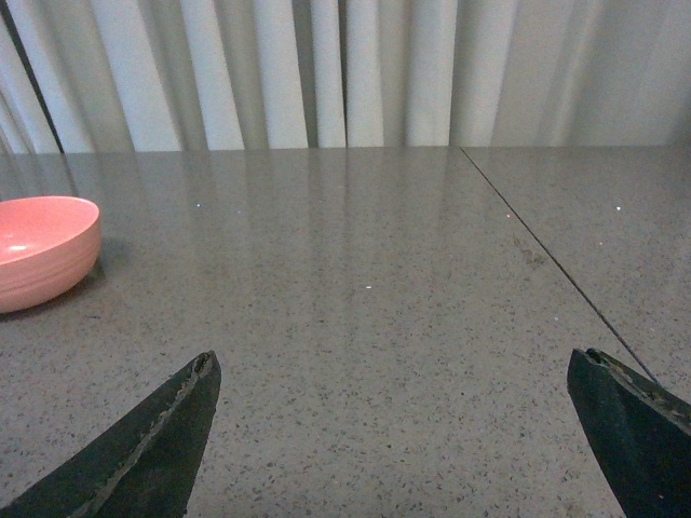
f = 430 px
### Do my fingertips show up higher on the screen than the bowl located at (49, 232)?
No.

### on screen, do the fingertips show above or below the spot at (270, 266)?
Below.

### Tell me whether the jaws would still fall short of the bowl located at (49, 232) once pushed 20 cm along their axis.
Yes.

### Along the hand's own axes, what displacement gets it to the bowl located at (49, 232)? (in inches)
11.0 in to the left, then 3.9 in down, then 10.8 in forward.

